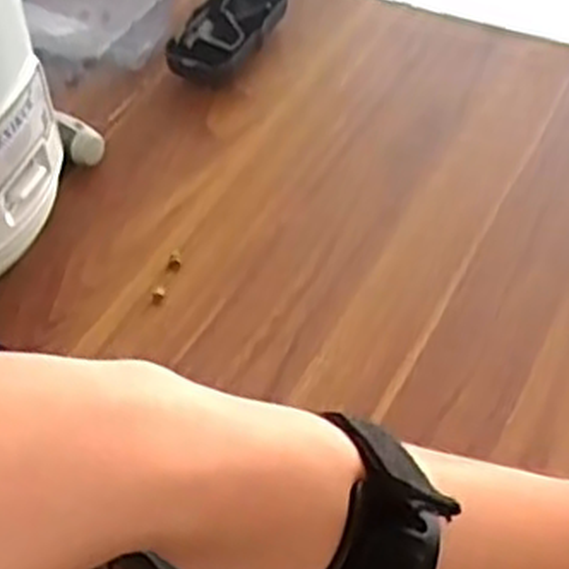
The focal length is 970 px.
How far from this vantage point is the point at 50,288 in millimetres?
578

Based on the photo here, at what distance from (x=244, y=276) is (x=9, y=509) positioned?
0.356 metres

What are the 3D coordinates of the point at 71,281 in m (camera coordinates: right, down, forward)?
(-0.129, -0.002, 0.577)

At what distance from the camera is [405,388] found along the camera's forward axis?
515mm

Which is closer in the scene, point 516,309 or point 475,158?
point 516,309

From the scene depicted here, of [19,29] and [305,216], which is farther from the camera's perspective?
[305,216]

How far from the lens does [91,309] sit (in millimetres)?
555

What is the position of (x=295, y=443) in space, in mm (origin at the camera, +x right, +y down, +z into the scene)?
(3, 43, 260)

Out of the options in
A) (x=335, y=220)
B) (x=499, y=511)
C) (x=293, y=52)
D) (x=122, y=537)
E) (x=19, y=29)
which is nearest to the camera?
(x=122, y=537)

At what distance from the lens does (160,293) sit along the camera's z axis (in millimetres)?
551

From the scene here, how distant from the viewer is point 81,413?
0.222 metres

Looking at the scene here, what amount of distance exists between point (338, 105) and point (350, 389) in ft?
0.781

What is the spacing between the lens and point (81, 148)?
62.6 cm

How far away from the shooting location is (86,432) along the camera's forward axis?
0.719 feet

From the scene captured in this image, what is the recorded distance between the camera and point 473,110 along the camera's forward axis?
0.675m

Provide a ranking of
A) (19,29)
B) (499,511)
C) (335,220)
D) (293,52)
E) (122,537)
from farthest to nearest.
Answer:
(293,52)
(335,220)
(19,29)
(499,511)
(122,537)

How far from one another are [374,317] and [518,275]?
0.085 metres

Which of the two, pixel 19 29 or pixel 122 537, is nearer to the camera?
pixel 122 537

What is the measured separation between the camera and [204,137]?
663 millimetres

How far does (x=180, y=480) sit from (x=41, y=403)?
0.122 feet

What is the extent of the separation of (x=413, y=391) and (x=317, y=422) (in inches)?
9.44

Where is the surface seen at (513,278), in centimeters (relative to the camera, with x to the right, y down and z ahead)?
(12.7, -0.3, 55.5)

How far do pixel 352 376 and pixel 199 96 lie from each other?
0.888 ft
